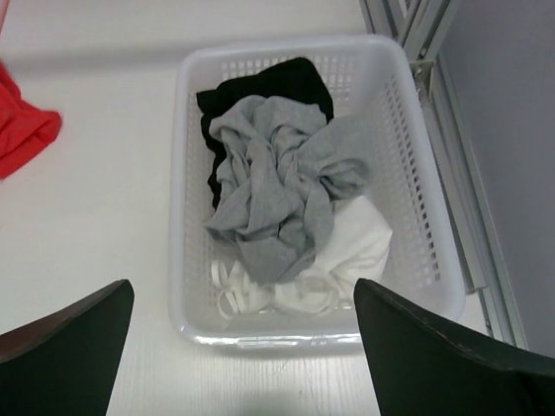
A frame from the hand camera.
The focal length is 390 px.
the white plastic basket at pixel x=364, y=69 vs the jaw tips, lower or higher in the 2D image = higher
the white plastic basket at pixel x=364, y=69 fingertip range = 424 mm
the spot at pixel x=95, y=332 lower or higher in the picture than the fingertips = lower
